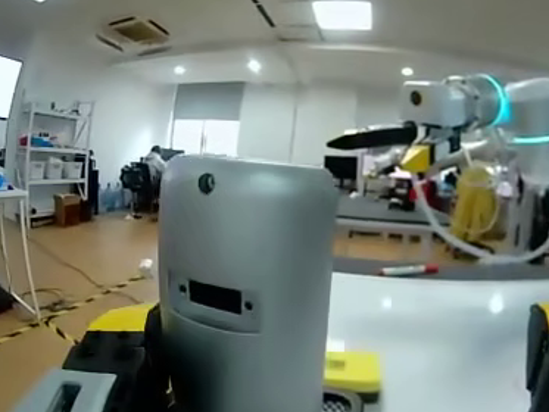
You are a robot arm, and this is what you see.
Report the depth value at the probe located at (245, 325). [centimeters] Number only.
6.7
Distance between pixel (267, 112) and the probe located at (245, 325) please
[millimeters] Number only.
5141
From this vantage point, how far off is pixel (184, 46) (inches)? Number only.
158.9
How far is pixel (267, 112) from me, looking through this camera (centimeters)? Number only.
496.9
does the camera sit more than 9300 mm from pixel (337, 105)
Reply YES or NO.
NO
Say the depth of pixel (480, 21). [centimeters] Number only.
220.9
